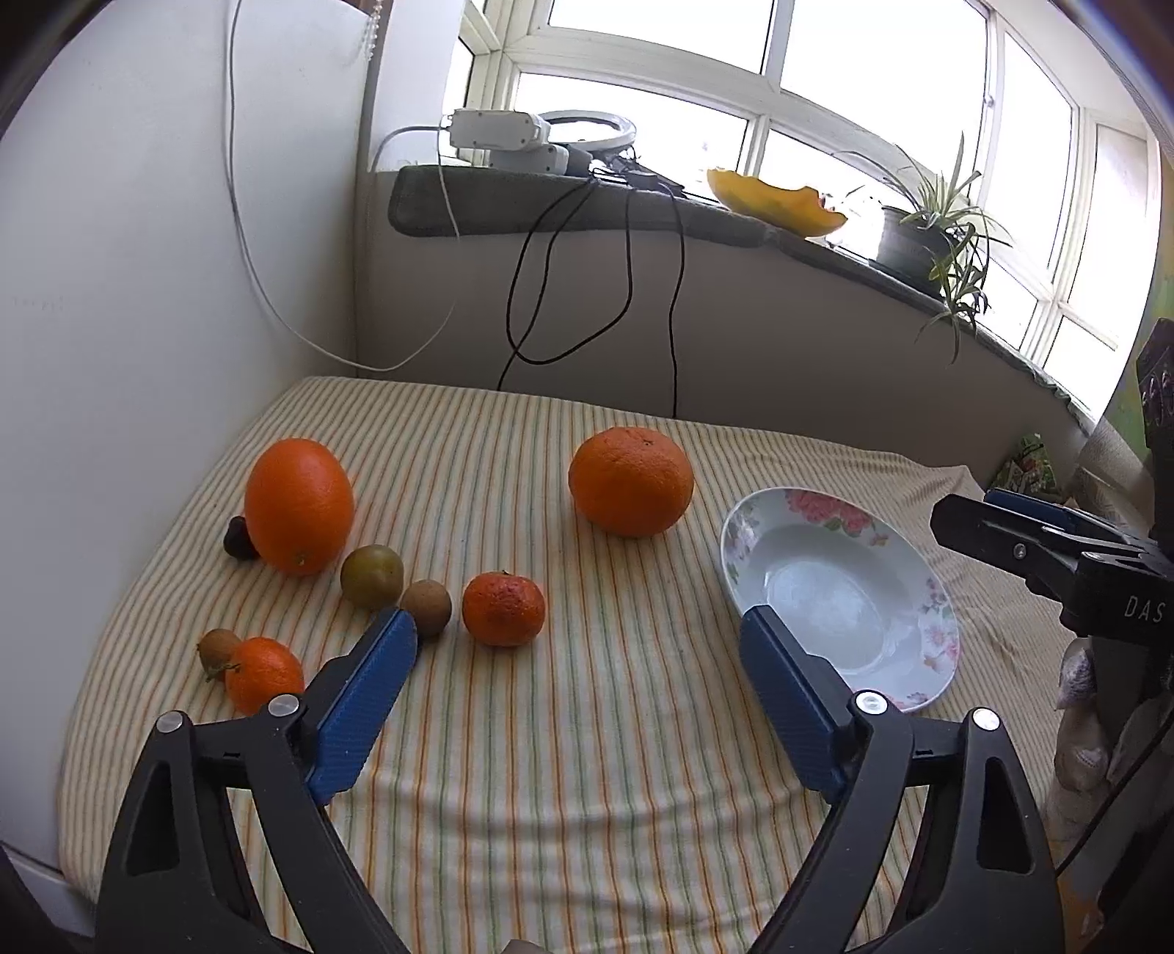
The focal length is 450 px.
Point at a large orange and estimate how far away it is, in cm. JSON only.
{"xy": [629, 478], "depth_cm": 24.6}
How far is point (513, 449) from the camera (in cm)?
32.5
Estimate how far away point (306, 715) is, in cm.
6.4
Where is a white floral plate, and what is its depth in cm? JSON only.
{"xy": [853, 591], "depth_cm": 25.7}
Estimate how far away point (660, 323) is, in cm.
48.4
